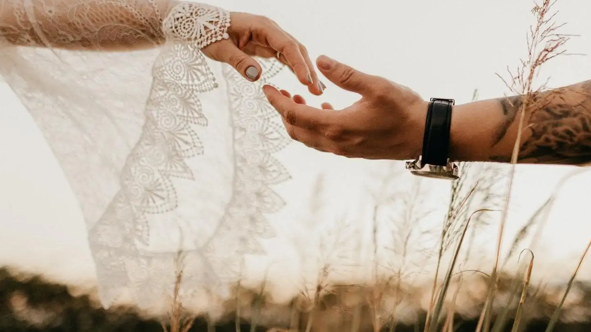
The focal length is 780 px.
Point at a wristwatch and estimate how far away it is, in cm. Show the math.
Position in the image: (435, 143)
Edge pixels: (432, 177), (441, 98)
Size in pixels = √((441 − 432)² + (177 − 98)²) = 80 px
True size ≈ 7.4 cm
Depth = focal length × true size / size in pixels = 780 × 7.4 / 80 = 72.2 cm
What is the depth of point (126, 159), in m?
0.878
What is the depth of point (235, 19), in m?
0.868
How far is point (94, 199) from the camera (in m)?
0.870
